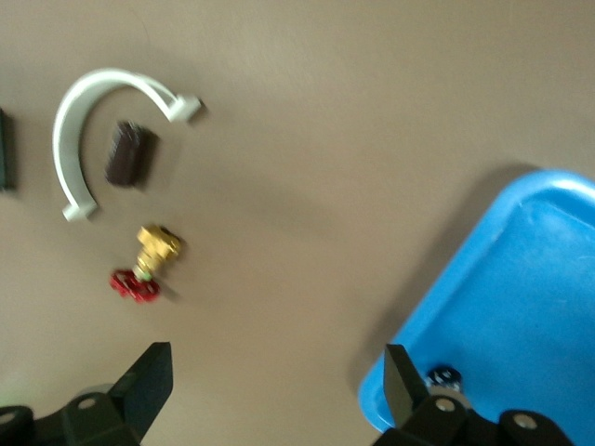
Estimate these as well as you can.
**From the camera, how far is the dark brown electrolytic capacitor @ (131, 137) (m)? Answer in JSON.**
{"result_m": 0.343}

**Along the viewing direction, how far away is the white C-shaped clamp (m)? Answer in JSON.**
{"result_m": 0.348}

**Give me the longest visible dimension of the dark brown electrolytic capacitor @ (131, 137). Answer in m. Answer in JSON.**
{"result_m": 0.063}

